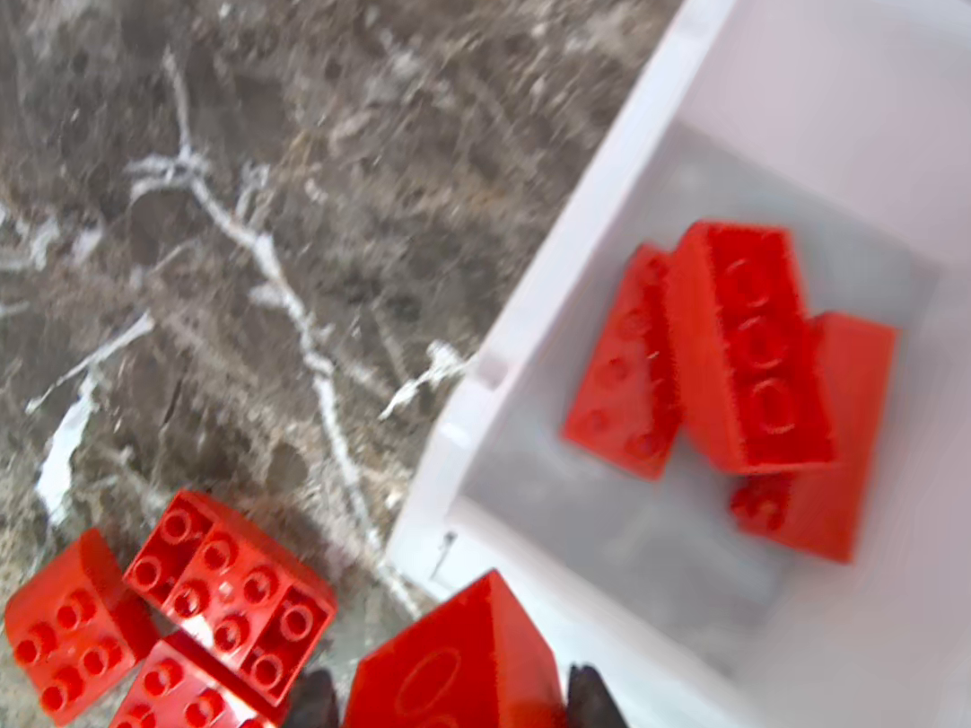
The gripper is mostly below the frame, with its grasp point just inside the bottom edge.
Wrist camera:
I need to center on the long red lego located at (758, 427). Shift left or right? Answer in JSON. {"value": "right"}
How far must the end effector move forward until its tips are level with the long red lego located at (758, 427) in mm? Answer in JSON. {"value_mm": 69}
